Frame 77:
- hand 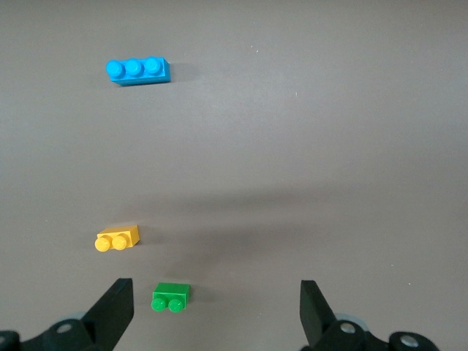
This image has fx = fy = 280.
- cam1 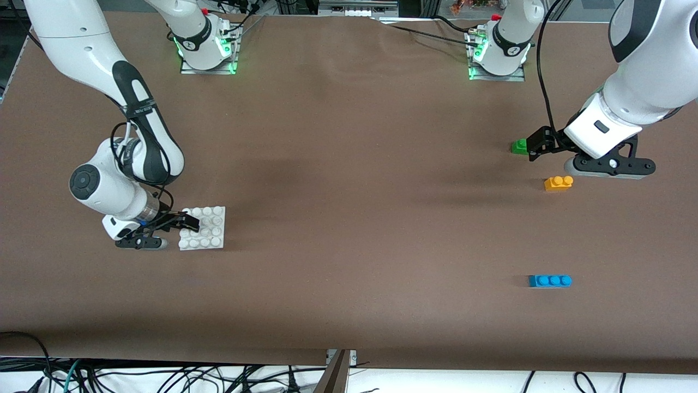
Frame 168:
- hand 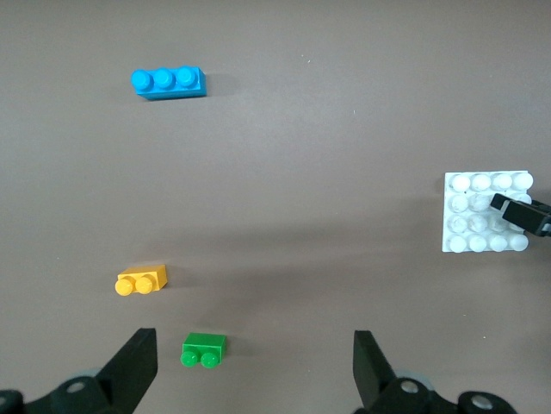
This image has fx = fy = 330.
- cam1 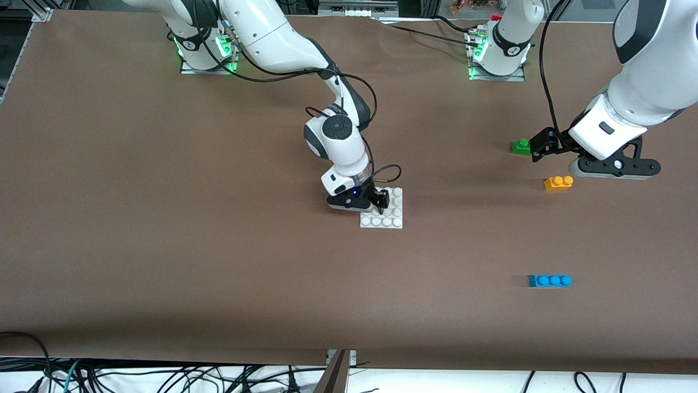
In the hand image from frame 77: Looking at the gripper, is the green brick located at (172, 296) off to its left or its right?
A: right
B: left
B
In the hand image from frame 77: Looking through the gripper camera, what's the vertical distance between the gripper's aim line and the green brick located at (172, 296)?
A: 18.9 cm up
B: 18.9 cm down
B
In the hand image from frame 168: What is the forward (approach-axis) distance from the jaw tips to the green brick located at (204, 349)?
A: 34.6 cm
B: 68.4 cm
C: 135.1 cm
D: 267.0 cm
A
